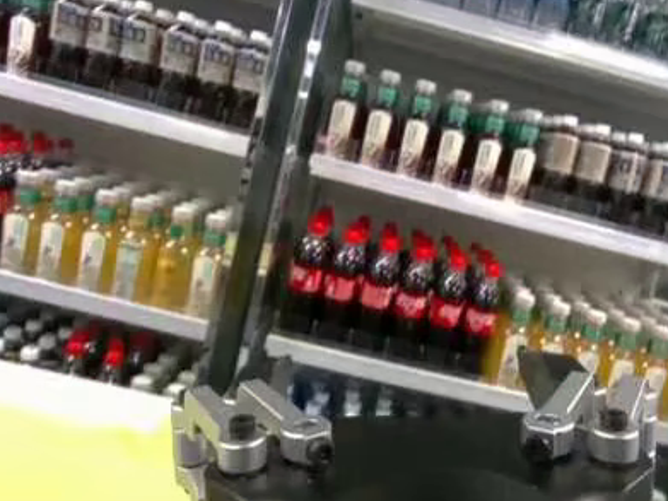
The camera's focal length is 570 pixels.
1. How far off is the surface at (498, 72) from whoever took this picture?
Around 104.9 centimeters.
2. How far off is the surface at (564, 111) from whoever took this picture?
Around 104.5 centimeters.
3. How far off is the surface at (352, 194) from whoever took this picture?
Around 110.4 centimeters.
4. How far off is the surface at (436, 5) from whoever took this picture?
Around 89.8 centimeters.
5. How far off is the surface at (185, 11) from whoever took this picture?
Around 108.6 centimeters.
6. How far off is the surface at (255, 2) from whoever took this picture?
Around 105.3 centimeters.
